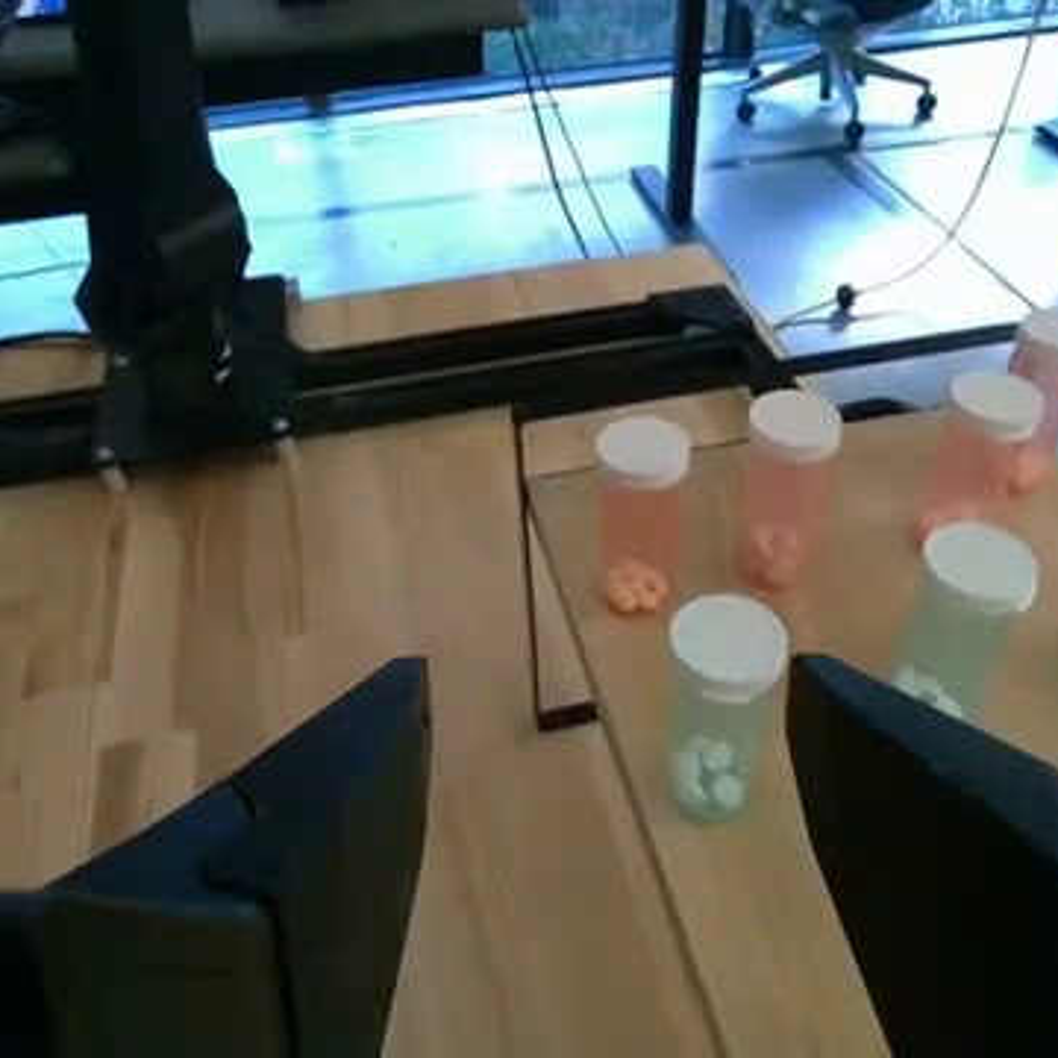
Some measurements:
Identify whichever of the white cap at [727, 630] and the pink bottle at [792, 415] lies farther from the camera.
pink bottle
